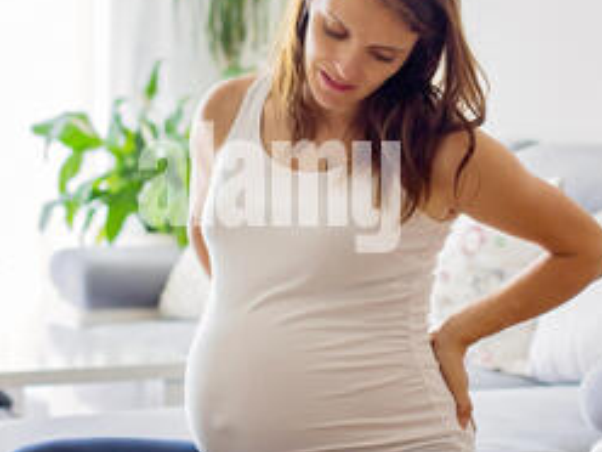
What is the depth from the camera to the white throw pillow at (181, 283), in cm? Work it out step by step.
Edge pixels: (191, 247), (166, 317)
Real span across the view ~ 18.3 cm
Span in the image = sqrt((191 - 166)**2 + (317 - 247)**2) = 74 px
Focal length ~ 1420 px
Depth = focal length * real span / span in the image = 1420 * 18.3 / 74 = 351.2 cm
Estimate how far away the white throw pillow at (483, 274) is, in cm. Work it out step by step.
Edge pixels: (496, 229), (470, 366)
Real span across the view ~ 27.5 cm
Span in the image = sqrt((496 - 470)**2 + (366 - 229)**2) = 139 px
Depth = focal length * real span / span in the image = 1420 * 27.5 / 139 = 280.9 cm
